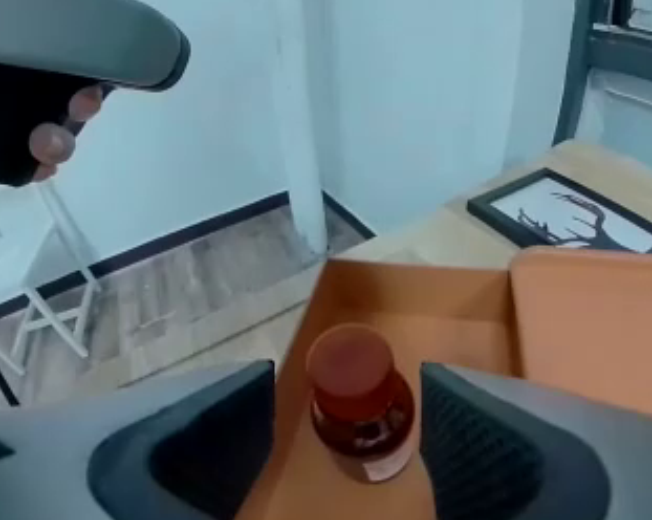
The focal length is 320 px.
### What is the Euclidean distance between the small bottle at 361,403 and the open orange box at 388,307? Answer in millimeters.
About 142 mm, straight-line.

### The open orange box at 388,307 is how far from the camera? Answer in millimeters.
I'd say 235 mm.

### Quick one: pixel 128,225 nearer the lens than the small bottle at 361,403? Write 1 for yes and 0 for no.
0

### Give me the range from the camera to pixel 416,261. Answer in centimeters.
Pixel 416,261 sits about 28.5 cm away.

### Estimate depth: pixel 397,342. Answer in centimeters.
Approximately 22.3 cm.

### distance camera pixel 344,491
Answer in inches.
That's 6.2 in.

